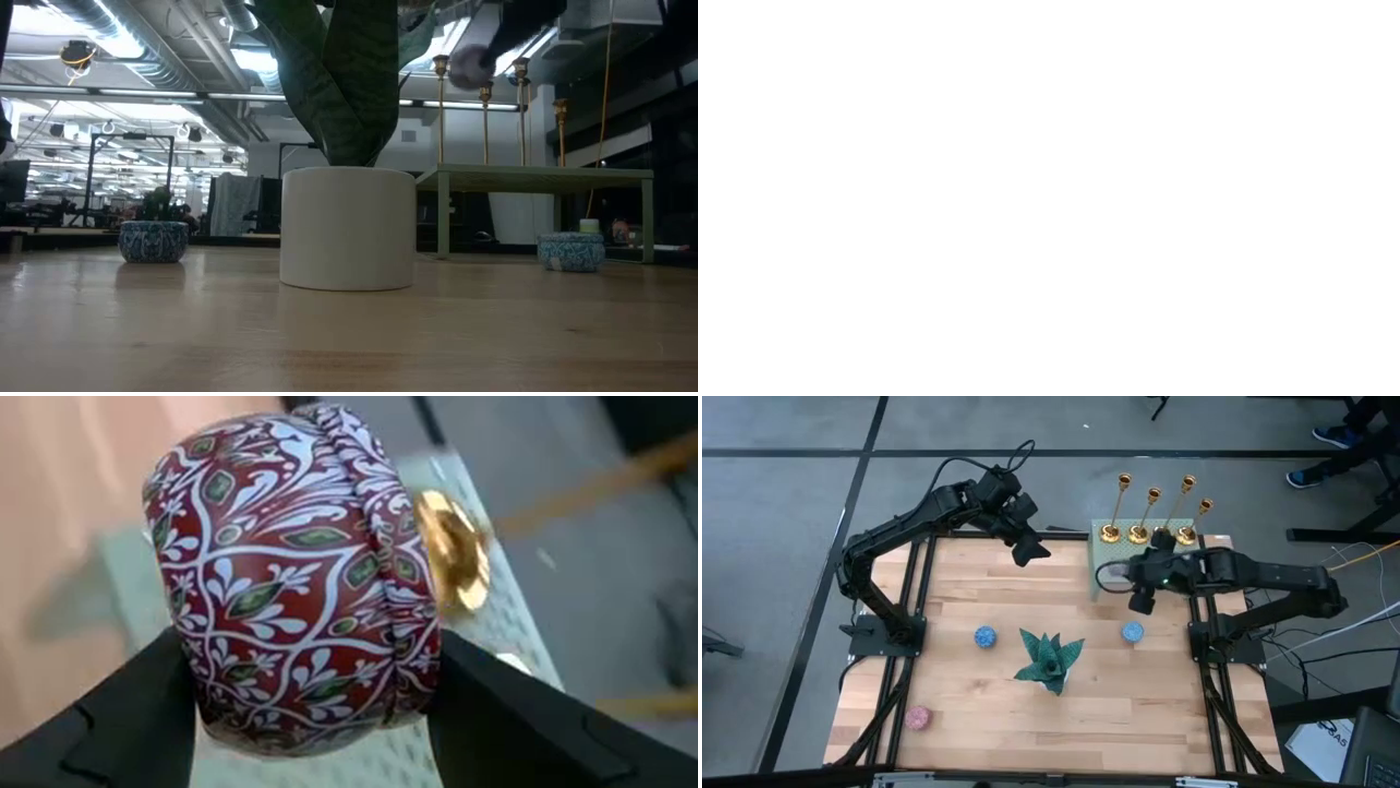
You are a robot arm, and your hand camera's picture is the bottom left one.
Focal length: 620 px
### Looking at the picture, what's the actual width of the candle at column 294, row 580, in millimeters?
37

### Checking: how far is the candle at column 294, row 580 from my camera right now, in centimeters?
8.5

